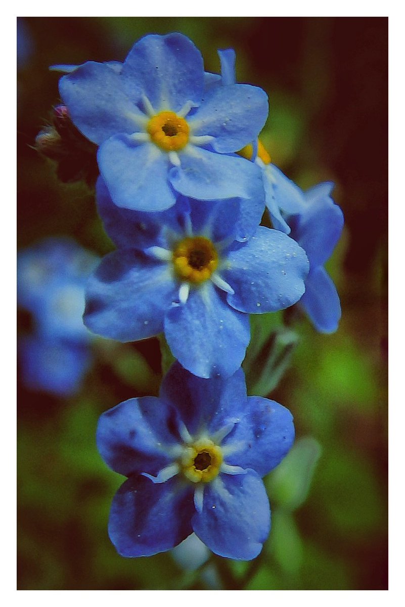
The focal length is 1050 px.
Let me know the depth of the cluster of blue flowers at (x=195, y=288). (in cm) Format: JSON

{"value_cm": 4}

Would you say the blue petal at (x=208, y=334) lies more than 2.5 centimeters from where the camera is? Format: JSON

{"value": true}

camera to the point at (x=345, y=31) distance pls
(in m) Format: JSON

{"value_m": 0.05}

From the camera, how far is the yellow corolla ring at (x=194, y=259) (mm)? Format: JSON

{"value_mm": 39}

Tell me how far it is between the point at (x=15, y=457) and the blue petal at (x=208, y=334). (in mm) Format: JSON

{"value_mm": 12}

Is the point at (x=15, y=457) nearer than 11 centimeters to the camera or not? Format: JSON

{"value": true}

